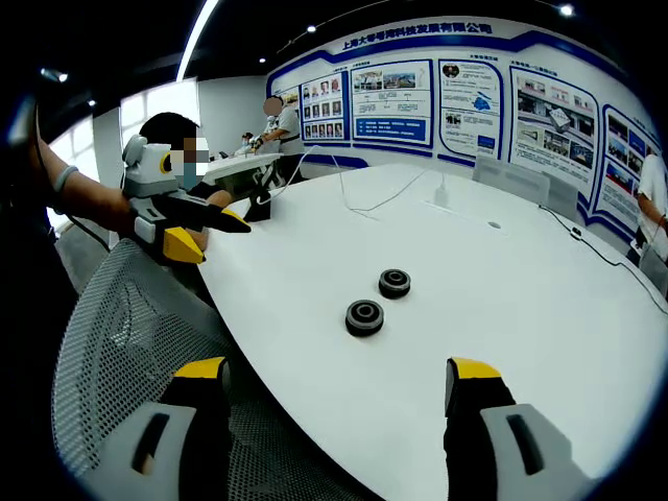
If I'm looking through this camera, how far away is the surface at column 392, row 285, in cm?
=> 27.5 cm.
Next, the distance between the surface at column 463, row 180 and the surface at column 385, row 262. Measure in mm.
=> 902 mm.
